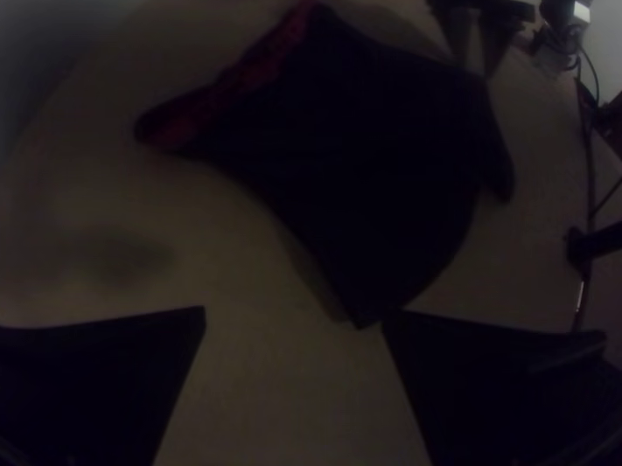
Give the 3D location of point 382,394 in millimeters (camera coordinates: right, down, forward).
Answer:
(59, 128, 211)

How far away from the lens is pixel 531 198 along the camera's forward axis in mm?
264

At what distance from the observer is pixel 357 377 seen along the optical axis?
0.215 metres

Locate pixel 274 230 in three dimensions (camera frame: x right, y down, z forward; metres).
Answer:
(-0.030, -0.002, 0.247)

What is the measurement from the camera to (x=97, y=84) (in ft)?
0.987

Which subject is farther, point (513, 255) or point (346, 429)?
point (513, 255)

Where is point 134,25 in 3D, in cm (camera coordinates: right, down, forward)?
(-27.8, -34.0, 33.9)

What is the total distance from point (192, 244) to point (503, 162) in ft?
1.046

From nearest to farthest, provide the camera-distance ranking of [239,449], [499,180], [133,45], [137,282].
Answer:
[239,449], [137,282], [499,180], [133,45]

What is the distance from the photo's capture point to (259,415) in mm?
204

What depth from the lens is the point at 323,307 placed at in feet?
0.756

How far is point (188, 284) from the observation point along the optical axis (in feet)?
0.762

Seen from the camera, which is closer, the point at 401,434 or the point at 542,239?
the point at 401,434

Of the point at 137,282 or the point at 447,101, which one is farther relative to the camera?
the point at 447,101

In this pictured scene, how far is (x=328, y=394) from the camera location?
211 millimetres

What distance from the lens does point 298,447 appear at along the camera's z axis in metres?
0.197

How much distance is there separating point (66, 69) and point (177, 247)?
0.412 meters

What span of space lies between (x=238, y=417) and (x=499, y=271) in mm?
261

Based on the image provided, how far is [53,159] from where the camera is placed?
0.267m

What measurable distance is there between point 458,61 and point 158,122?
0.352 metres

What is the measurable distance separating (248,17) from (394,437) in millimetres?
509

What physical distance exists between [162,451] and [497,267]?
346 mm

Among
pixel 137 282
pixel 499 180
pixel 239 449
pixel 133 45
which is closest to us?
pixel 239 449
